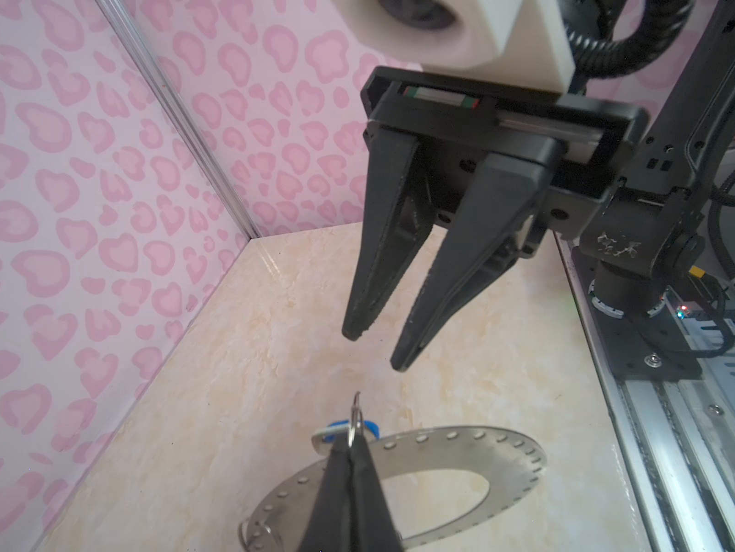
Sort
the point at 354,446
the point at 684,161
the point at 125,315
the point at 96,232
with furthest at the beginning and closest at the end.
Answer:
the point at 125,315, the point at 96,232, the point at 684,161, the point at 354,446

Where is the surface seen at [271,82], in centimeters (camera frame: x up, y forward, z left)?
(37.2, 62.4, 20.0)

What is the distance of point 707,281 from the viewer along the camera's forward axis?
0.389 m

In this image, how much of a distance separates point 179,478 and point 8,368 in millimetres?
294

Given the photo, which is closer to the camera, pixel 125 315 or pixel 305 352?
pixel 305 352

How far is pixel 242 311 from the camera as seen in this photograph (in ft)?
2.080

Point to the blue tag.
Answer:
[372,427]

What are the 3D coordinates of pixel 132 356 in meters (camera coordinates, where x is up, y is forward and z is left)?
(-0.146, 0.569, 0.459)

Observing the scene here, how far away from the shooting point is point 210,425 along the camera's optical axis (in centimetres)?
45.9

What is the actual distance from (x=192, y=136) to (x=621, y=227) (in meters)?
0.812

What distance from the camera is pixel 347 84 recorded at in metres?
0.605

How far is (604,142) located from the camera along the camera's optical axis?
4.15 inches

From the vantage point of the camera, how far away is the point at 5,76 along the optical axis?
0.431 meters

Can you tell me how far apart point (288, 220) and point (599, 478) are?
0.773 meters

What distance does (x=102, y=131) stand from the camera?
548 mm

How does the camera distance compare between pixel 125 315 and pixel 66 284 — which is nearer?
pixel 66 284

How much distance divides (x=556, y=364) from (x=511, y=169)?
35.2cm

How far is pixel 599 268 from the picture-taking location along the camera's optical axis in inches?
14.89
